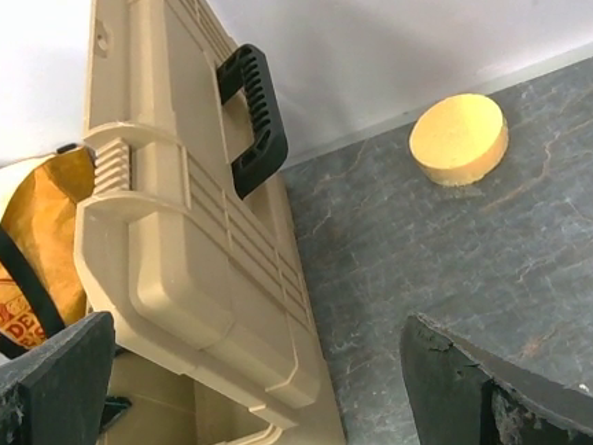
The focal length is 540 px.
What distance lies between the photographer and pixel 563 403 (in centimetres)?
8.6

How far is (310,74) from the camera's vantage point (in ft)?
2.38

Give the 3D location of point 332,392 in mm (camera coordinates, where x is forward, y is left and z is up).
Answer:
(602, -41, -193)

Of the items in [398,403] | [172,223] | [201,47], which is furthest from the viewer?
[398,403]

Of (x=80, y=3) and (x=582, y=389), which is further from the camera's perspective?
(x=80, y=3)

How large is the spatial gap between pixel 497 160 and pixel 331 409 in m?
0.34

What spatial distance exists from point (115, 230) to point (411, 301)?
0.43 meters

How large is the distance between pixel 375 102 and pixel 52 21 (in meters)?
0.43

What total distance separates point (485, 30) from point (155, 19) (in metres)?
0.43

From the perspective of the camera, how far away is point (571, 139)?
62.1cm

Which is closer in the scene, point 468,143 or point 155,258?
point 155,258

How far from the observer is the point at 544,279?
560 millimetres

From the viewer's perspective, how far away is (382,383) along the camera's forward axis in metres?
0.59

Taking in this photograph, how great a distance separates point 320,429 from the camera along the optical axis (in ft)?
1.61

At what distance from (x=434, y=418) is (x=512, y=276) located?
19.59 inches

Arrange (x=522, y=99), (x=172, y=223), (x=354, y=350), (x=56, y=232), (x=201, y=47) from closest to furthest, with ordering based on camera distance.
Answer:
(x=172, y=223) < (x=201, y=47) < (x=354, y=350) < (x=522, y=99) < (x=56, y=232)

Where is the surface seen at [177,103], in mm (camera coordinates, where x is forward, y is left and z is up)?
(354, 78, 77)

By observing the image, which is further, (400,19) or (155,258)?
(400,19)

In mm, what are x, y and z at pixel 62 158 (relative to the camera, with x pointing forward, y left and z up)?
(800, 355, 97)

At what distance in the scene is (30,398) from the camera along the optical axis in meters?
0.09

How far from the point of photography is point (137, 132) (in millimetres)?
299

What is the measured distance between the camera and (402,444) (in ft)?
1.80

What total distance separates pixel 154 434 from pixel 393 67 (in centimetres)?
53.6
